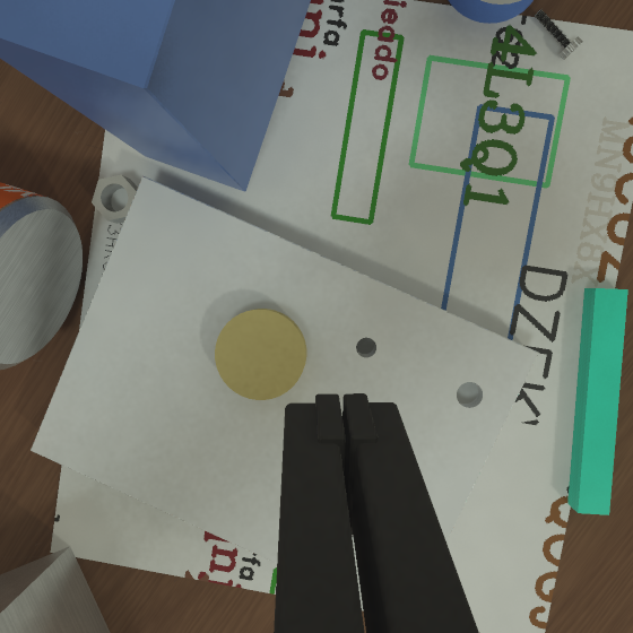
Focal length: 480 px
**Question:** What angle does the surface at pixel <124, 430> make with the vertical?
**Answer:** 90°

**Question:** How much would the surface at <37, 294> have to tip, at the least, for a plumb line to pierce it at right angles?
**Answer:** 90°

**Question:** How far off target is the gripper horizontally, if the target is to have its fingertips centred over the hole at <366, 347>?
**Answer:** 1.6 cm

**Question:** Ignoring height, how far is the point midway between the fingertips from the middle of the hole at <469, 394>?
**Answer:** 5.9 cm

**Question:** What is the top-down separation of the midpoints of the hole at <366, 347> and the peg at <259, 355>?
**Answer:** 4.7 cm

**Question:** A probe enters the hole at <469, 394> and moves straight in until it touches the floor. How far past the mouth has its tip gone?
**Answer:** 0.8 cm

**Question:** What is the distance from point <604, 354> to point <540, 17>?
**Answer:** 15.2 cm

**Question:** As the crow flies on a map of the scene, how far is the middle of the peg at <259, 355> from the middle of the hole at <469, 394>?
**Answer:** 9.4 cm

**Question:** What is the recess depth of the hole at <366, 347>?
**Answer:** 1.2 cm

